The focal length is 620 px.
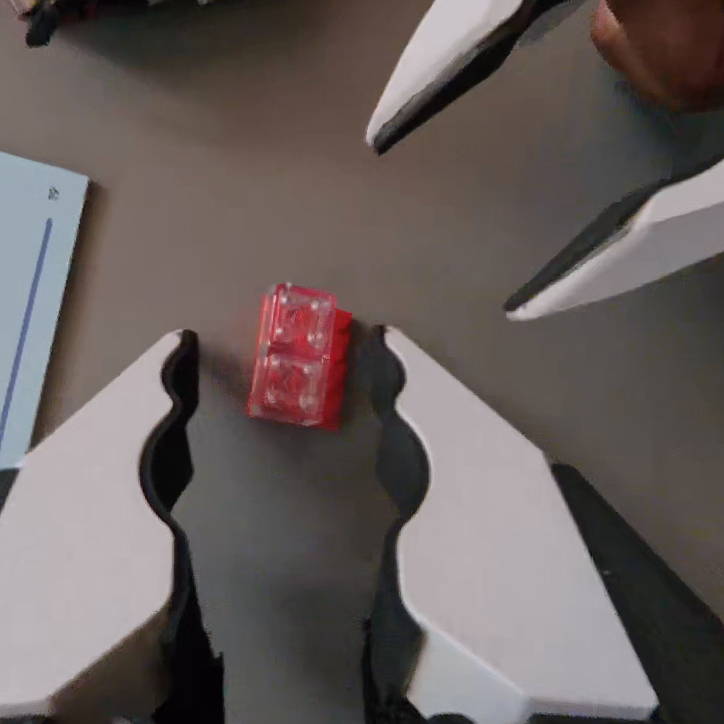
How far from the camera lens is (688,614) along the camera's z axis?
2.93 inches

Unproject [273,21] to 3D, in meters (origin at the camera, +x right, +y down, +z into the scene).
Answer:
(-0.027, -0.093, 0.178)

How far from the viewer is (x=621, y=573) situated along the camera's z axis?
79mm

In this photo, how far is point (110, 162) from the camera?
152mm

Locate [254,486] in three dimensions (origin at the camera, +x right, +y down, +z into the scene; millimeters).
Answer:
(-28, 32, 151)

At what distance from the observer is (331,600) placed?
0.154 meters

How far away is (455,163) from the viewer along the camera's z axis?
194 millimetres

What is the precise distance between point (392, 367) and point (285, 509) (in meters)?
0.054

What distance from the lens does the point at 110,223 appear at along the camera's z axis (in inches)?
5.86

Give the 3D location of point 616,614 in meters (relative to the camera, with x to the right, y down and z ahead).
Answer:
(0.028, 0.030, 0.074)

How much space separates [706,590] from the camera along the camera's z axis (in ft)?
0.667

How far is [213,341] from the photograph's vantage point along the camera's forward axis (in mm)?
154

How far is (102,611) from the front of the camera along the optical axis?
0.067 meters
